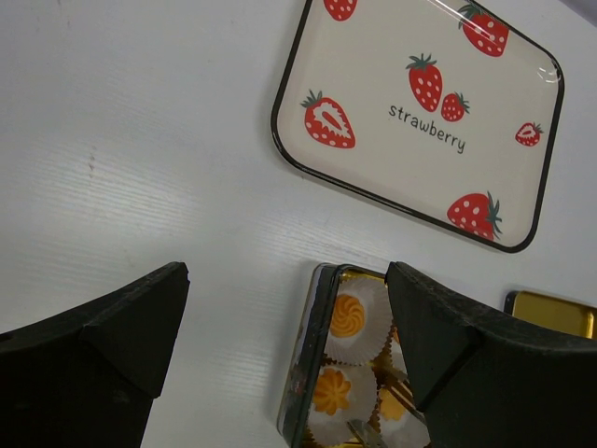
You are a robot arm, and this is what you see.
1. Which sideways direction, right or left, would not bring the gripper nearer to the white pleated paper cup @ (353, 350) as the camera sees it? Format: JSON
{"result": "left"}
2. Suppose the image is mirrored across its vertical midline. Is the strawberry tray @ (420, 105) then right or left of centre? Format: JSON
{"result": "left"}
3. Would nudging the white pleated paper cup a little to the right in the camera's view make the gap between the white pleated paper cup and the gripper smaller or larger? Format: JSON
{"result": "larger"}
